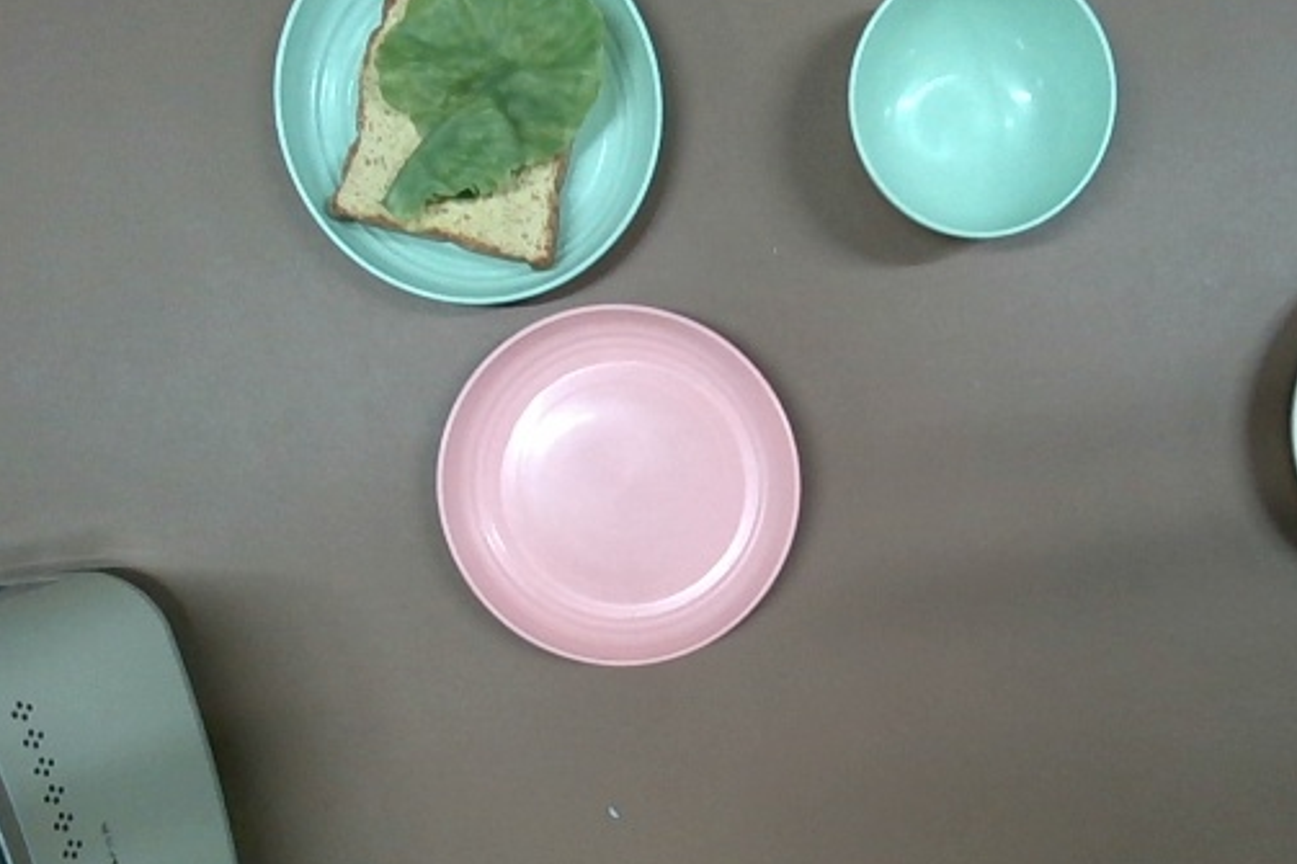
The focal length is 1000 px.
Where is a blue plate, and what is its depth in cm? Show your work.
Location: (331, 27)
Endpoints: (277, 114), (661, 114)
Size in pixels = 661 − 277 = 384 px
True size ≈ 19.9 cm
Distance = focal length × true size / size in pixels = 1000 × 19.9 / 384 = 51.8 cm
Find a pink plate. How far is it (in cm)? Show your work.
Location: (617, 468)
Endpoints: (439, 484), (798, 484)
Size in pixels = 798 − 439 = 359 px
True size ≈ 19.9 cm
Distance = focal length × true size / size in pixels = 1000 × 19.9 / 359 = 55.4 cm
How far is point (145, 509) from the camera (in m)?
0.564
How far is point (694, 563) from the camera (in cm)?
57.8
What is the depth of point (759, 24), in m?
0.536
